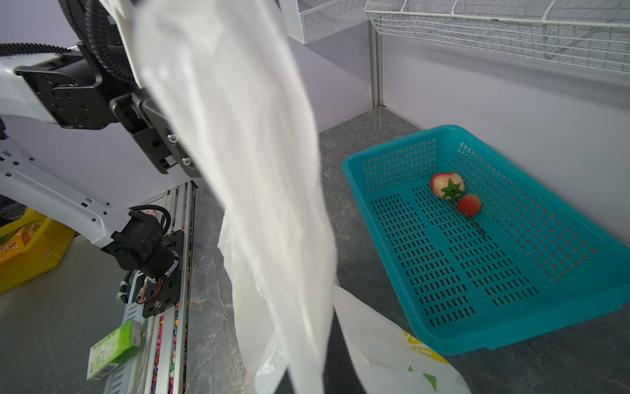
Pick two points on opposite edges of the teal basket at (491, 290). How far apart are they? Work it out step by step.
Real size ≈ 35.8 cm
Opposite edges: (459, 127), (529, 338)
Size in the image = √((529 - 459)² + (338 - 127)²) = 222 px
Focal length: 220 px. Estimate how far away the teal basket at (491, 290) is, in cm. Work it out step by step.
Distance from the camera = focal length · real size / size in the image = 220 · 35.8 / 222 = 35.5 cm
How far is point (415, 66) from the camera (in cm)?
63.1
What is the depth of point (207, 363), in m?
0.37
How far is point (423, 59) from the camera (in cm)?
59.8
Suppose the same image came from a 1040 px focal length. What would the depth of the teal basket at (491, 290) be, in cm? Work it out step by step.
Distance from the camera = focal length · real size / size in the image = 1040 · 35.8 / 222 = 167.7 cm
